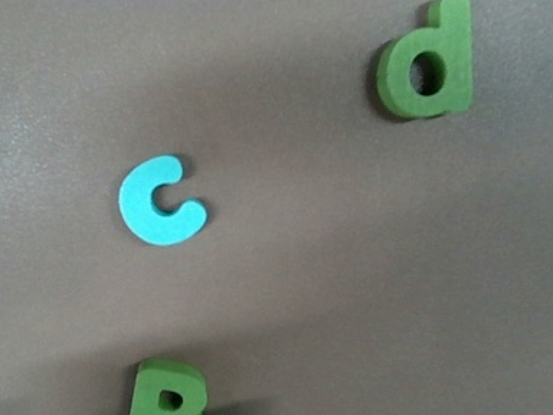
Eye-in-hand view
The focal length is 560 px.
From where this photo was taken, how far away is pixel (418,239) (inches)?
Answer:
6.9 inches
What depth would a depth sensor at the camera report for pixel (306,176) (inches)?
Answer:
6.6 inches
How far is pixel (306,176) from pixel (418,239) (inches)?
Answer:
1.6 inches
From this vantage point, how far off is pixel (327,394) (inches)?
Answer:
7.0 inches
